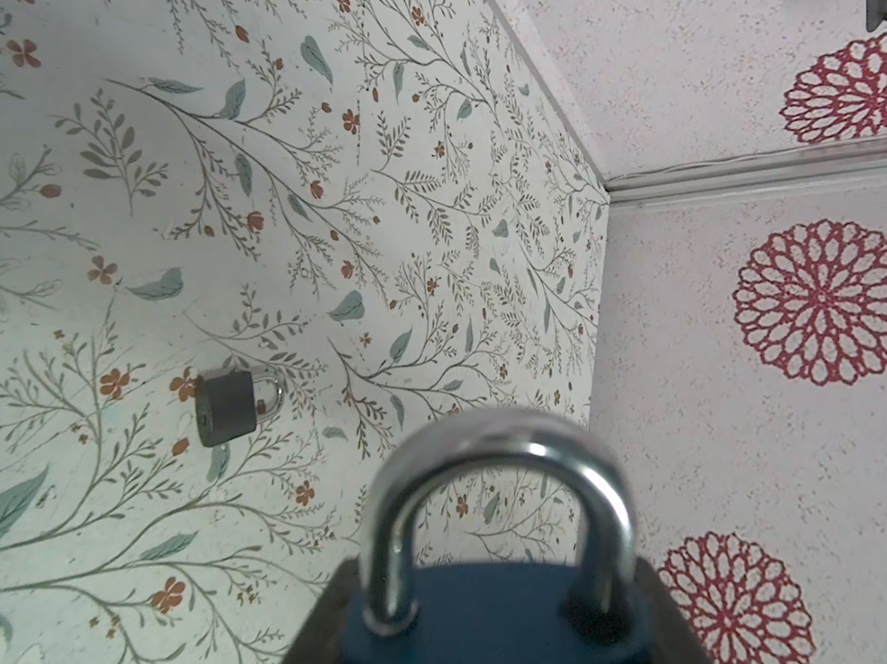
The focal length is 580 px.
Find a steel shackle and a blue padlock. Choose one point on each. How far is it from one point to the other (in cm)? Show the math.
Steel shackle: pixel (482, 449), depth ≈ 6.0 cm
Blue padlock: pixel (527, 624), depth ≈ 7.3 cm
Gap across the image ≈ 2.6 cm
Depth gap = 7.3 - 6.0 = 1.3 cm
Straight-line distance = √(gap across the image² + depth gap²) = √(2.6² + 1.3²) = 2.9 cm
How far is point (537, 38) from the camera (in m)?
0.70
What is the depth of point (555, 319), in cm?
68.7
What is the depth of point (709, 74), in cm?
70.3
